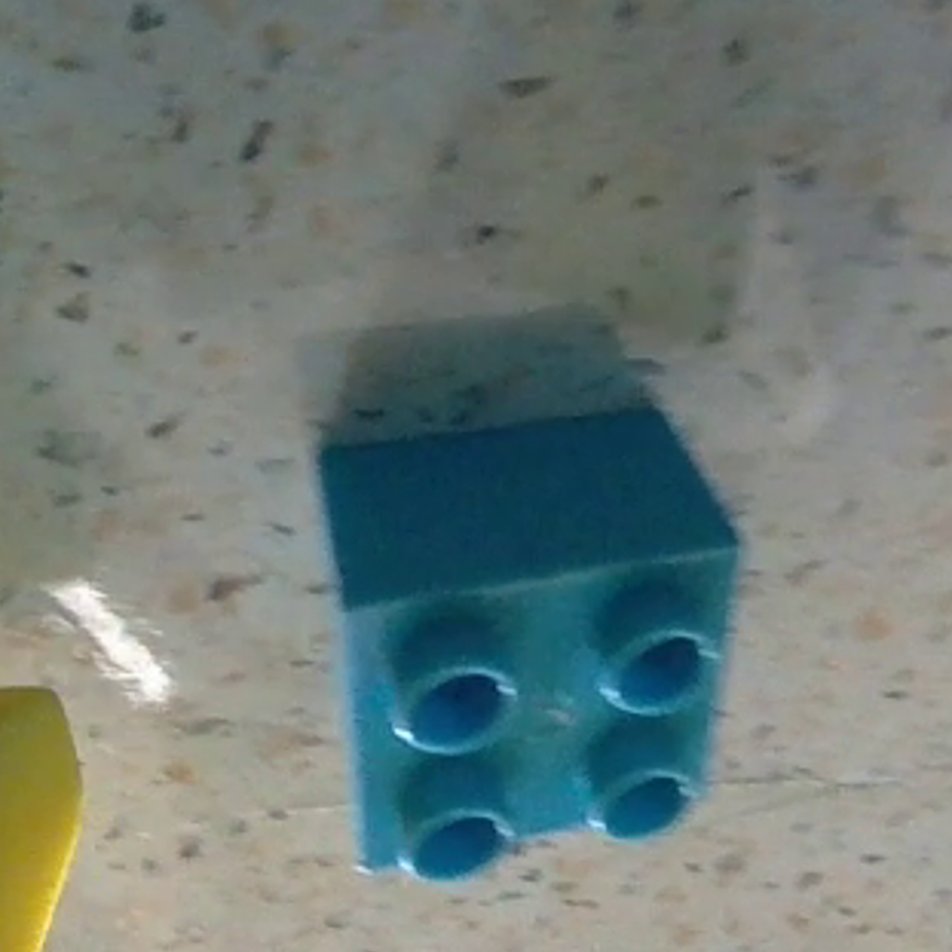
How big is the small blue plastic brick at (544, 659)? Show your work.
Physical size: about 3.4 cm
Opposite edges: (519, 428), (563, 826)
Size in the image = sqrt((563 - 519)^2 + (826 - 428)^2) = 400 px
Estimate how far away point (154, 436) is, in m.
0.095
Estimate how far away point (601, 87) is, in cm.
9.1
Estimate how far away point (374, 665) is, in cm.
8.7
